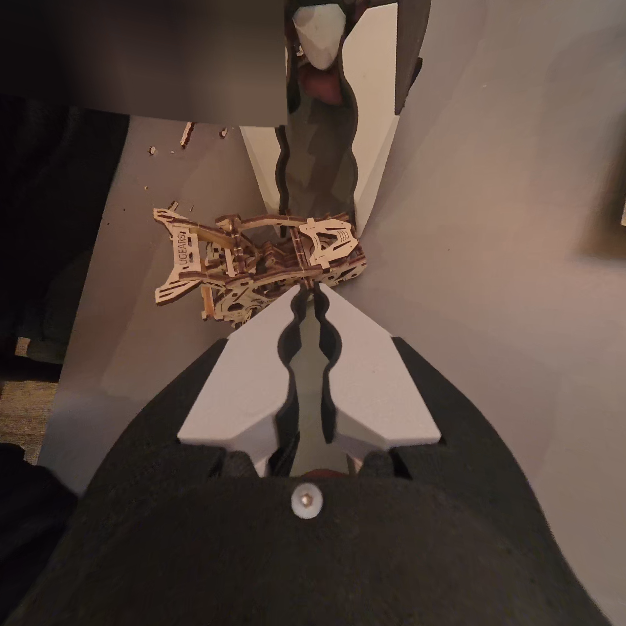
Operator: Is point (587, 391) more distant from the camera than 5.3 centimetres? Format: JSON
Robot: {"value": true}
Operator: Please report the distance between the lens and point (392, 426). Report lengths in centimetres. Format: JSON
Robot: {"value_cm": 6.7}
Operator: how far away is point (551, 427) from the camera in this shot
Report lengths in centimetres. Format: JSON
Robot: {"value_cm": 11.9}
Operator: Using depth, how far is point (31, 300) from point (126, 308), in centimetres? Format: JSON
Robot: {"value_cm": 16.6}
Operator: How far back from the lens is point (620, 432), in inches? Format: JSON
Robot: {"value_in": 4.4}
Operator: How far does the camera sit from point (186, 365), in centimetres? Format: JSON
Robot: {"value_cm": 19.8}
